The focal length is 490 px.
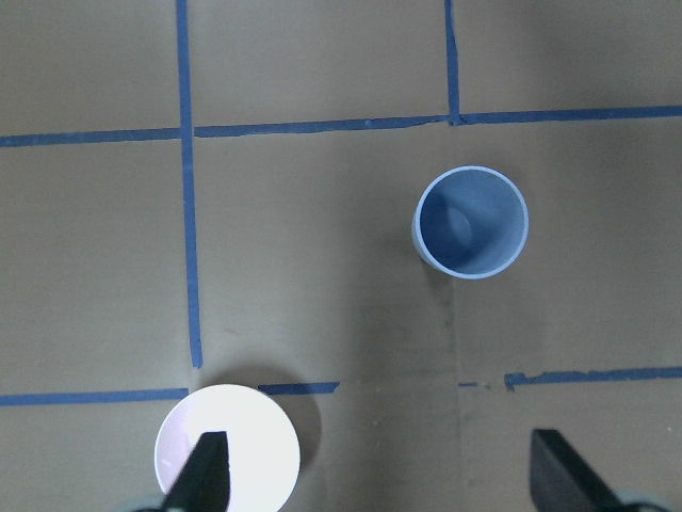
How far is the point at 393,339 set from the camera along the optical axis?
0.45 metres

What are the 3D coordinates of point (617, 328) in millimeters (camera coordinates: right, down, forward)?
(249, 67, 452)

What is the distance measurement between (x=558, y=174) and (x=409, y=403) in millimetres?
252

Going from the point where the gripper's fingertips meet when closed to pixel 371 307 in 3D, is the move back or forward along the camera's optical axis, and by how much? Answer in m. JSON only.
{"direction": "forward", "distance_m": 0.294}

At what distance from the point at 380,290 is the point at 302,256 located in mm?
80

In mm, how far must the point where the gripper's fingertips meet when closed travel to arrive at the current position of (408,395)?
303

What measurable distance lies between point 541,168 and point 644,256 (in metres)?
0.12

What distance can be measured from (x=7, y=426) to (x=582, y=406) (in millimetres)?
532

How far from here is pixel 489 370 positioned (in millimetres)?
452

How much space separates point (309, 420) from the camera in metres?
0.45

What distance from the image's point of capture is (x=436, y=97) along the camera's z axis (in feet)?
1.50

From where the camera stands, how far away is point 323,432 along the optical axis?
1.482 feet

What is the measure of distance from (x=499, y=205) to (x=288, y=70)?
0.23 metres

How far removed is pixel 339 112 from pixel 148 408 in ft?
1.07

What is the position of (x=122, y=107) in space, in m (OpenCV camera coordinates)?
(-0.210, -0.139, 0.463)

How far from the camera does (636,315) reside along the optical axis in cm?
45.2

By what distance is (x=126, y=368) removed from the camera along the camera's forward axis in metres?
0.46

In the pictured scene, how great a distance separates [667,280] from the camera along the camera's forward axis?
1.483ft

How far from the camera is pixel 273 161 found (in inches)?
18.10

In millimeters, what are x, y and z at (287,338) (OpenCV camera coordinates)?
(-54, 77, 455)

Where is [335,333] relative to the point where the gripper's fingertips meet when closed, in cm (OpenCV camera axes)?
(-2.2, 1.4, 29.4)

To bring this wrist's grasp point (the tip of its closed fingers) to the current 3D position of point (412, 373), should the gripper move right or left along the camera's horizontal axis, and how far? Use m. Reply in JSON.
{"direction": "right", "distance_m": 0.050}
